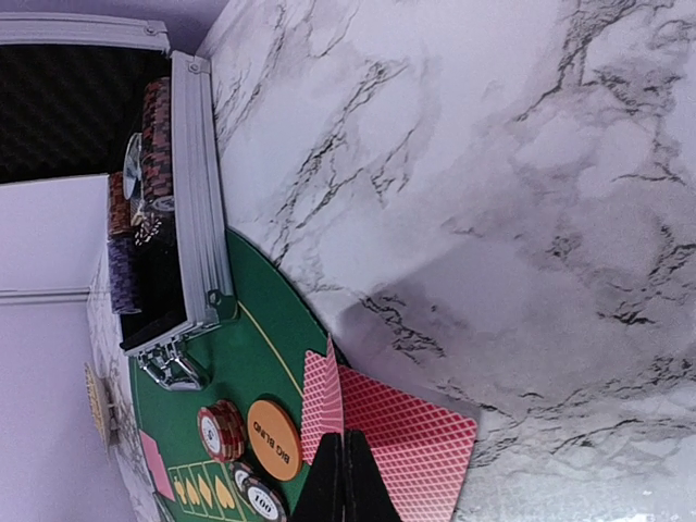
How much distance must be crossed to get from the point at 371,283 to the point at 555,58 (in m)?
0.11

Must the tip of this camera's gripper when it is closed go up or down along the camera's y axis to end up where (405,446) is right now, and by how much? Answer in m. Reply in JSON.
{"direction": "down", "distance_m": 0.021}

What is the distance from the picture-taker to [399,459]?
134 mm

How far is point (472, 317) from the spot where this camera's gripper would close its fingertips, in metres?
0.06

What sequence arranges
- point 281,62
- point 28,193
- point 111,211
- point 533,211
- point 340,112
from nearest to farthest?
point 533,211
point 340,112
point 281,62
point 111,211
point 28,193

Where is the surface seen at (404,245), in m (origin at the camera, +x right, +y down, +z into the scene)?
(0.024, -0.005, 0.136)

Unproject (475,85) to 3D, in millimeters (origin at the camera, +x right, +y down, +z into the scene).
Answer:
(47, -59, 113)

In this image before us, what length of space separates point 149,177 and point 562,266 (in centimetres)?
23.4

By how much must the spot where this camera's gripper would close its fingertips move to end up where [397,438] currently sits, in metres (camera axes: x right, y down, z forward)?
(0.022, 0.019, 0.041)

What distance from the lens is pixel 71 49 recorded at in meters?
0.19

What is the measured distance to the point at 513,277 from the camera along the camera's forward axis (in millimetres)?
106

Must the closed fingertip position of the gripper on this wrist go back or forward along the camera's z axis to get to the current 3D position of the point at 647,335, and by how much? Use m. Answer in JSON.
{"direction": "back", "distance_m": 0.017}

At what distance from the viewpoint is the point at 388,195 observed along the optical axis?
0.14 m

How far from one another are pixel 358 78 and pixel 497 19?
0.07m

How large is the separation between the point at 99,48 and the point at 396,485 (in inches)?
12.61

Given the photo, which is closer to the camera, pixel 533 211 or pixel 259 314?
pixel 533 211

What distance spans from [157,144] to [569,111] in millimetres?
235

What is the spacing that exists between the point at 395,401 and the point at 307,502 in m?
0.08

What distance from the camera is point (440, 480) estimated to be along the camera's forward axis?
0.396 ft

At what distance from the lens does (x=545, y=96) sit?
0.315ft

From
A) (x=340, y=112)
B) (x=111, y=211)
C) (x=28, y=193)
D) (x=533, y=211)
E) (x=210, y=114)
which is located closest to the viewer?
(x=533, y=211)

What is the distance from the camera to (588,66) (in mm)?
85

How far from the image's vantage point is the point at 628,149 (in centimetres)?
8.0

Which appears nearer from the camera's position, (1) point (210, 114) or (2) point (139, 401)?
(1) point (210, 114)

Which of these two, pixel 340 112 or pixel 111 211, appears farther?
pixel 111 211

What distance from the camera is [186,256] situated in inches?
7.85

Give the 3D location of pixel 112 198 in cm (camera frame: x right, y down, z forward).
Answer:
(-22.9, -6.1, 32.8)
